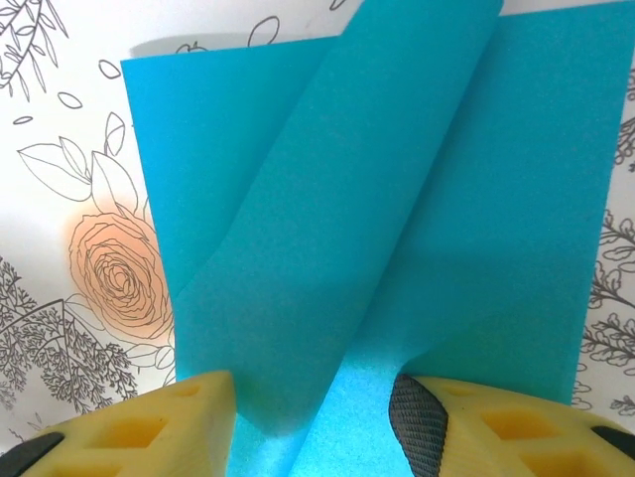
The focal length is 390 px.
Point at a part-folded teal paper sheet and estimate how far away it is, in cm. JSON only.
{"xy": [371, 193], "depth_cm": 7.2}
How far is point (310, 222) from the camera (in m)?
0.077
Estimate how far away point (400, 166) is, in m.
0.069
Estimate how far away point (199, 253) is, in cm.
9.3
